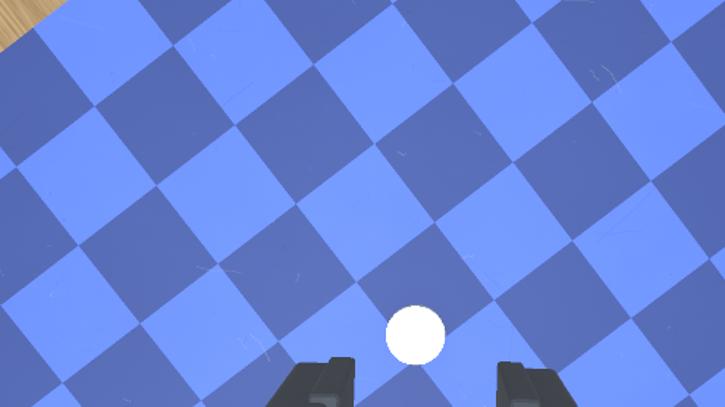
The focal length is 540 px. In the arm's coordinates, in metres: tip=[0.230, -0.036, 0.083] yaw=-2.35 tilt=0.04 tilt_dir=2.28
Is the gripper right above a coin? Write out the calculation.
Coin: pixel (416, 334)
Spot straight below the gripper: (429, 300)
Gap right in the picture ≈ -0.004 m
Gap up in the picture ≈ -0.013 m
Picture right, in the arm's axes = (cos(yaw), sin(yaw)) = (cos(-2.35), sin(-2.35)) = (-0.703, -0.711)
Picture up, in the arm's axes = (-sin(yaw), cos(yaw)) = (0.711, -0.703)
Move = gap right × picture right + gap up × picture up = -0.004 × (-0.703, -0.711) + (-0.013) × (0.711, -0.703) = (-0.006, 0.012) m
New position = tip + move = (0.230, -0.036) + (-0.006, 0.012) = (0.224, -0.024) m
Distance to move = √((-0.006)² + 0.012²) = 0.013 m
Lined up (within 0.02 m)? 0.013 < 0.02, so yes
